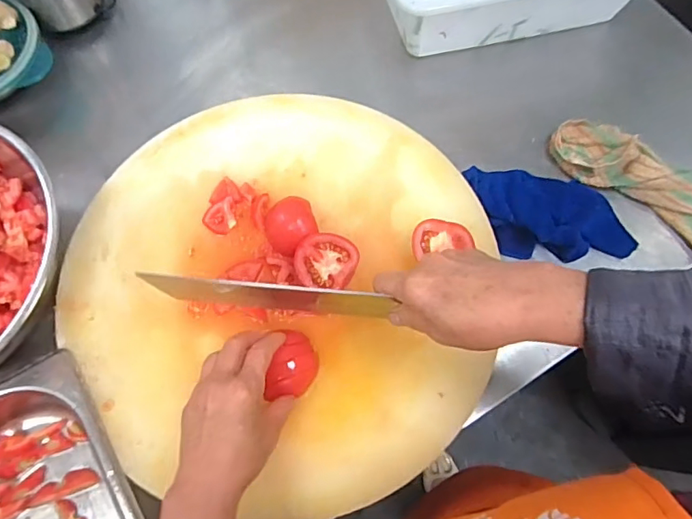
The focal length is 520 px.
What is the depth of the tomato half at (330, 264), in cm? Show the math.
Endpoints: (292, 260), (359, 260)
Actual size: about 6.9 cm
Apparent size = 359 - 292 = 67 px
Depth = focal length * actual size / apparent size = 520 * 6.9 / 67 = 53.6 cm
